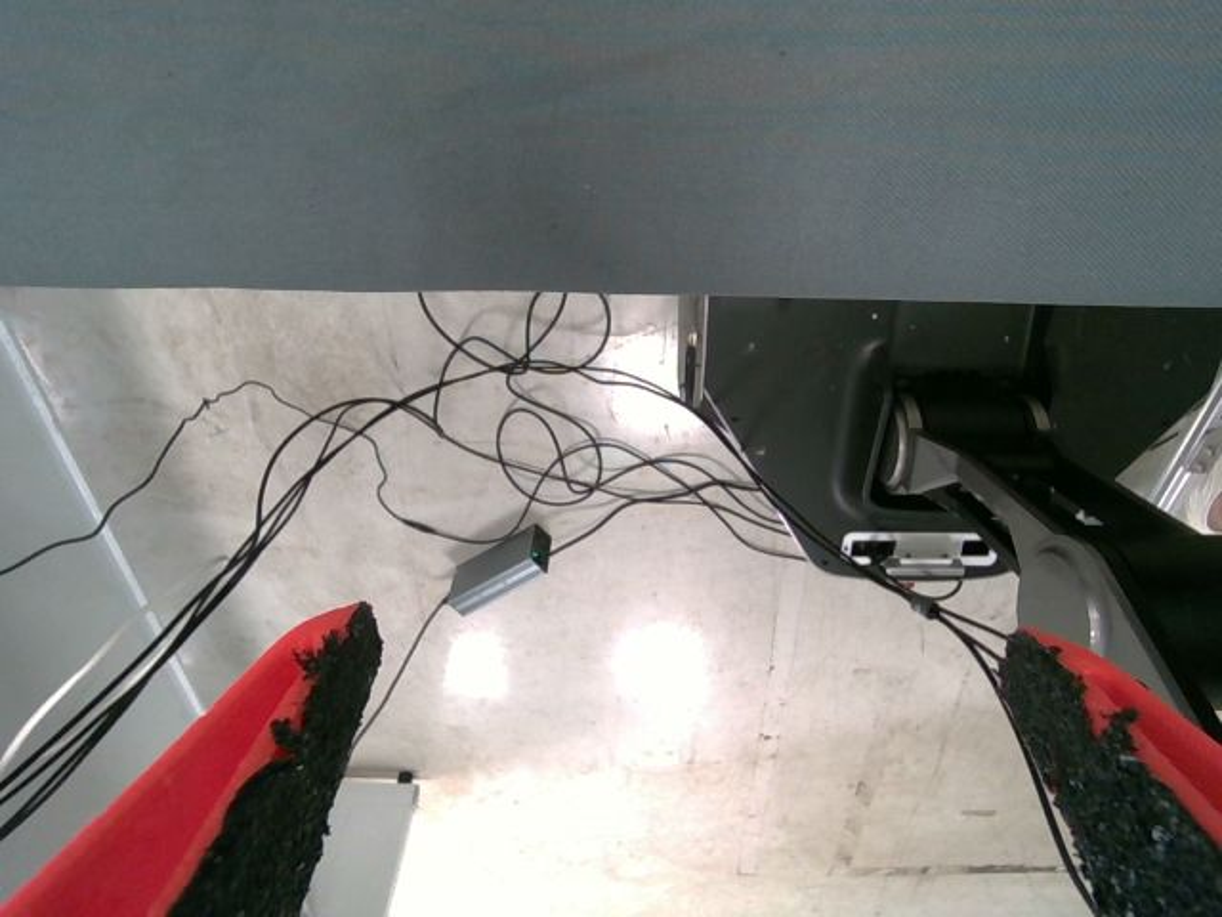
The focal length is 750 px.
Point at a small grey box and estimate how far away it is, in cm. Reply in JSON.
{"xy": [520, 558], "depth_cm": 135.9}
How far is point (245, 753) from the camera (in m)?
0.071
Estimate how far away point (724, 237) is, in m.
0.208
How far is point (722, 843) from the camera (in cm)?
211.2
